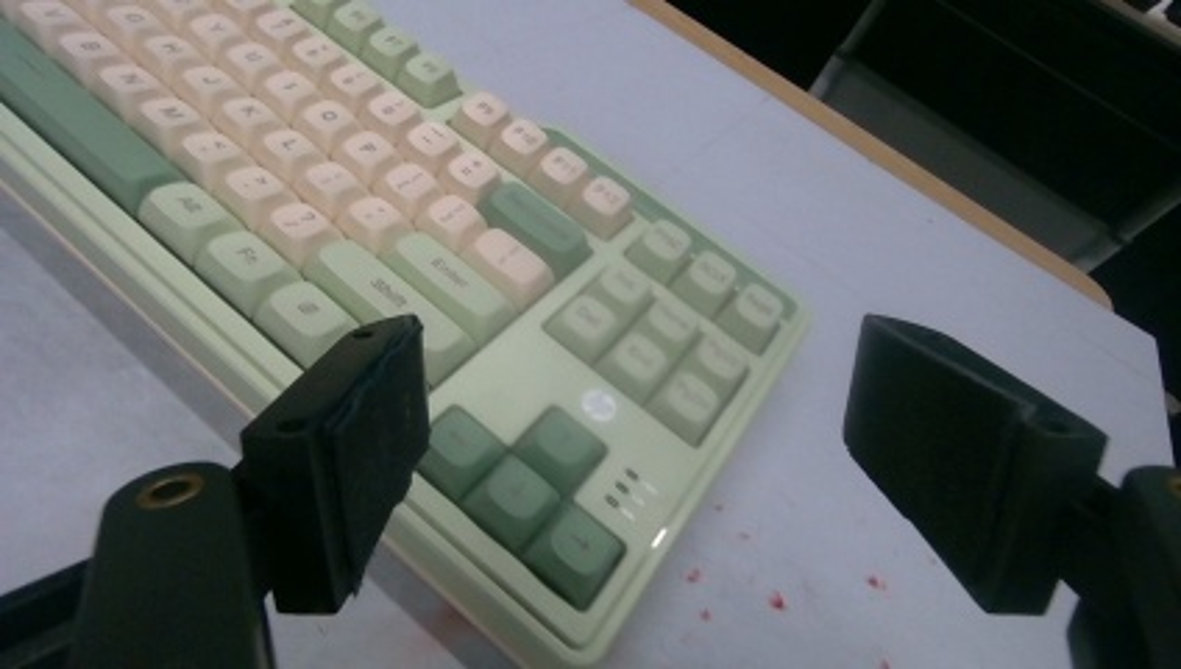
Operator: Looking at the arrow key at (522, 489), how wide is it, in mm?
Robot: approximately 16 mm
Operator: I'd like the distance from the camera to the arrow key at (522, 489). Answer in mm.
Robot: approximately 144 mm
